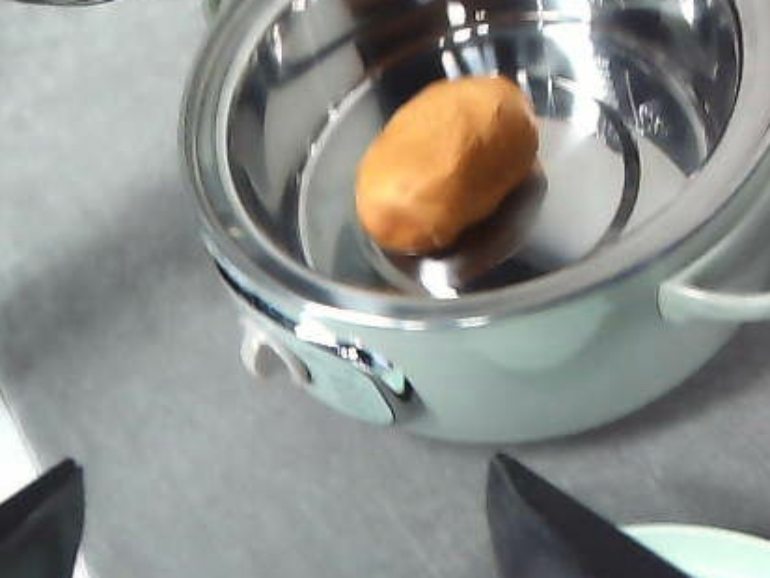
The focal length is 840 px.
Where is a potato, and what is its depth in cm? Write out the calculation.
Pixel: (459, 144)
Endpoints: (370, 236), (518, 88)
Span in the image = √((518 − 370)² + (236 − 88)²) = 209 px
Physical span ≈ 9.0 cm
Depth = focal length × physical span ÷ span in the image = 840 × 9.0 ÷ 209 = 36.2 cm
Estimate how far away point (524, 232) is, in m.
0.398
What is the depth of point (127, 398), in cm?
47.8
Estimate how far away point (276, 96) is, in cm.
41.4
